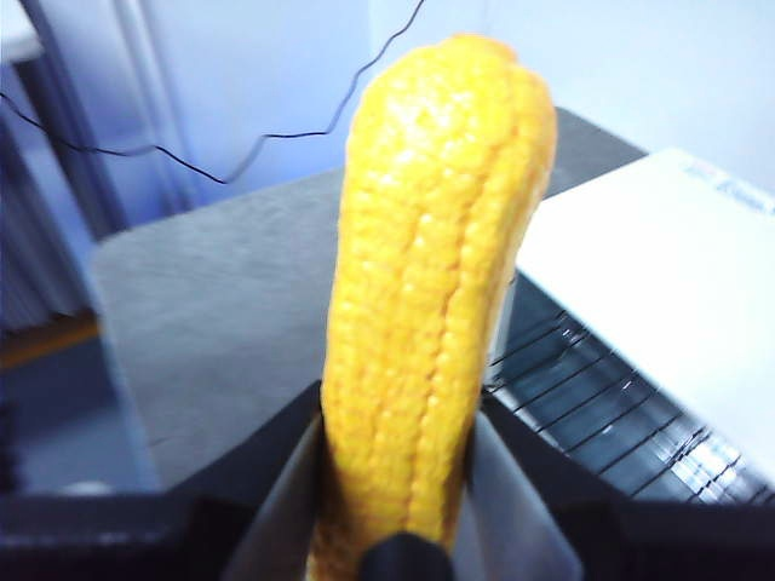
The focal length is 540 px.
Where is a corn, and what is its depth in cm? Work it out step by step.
Pixel: (431, 301)
Endpoints: (407, 530), (463, 36)
Apparent size = sqrt((463 - 407)**2 + (530 - 36)**2) = 497 px
True size ~ 9.1 cm
Distance from the camera = focal length * true size / apparent size = 540 * 9.1 / 497 = 9.9 cm
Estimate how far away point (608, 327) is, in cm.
32.0
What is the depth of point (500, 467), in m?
0.10
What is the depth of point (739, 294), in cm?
33.4
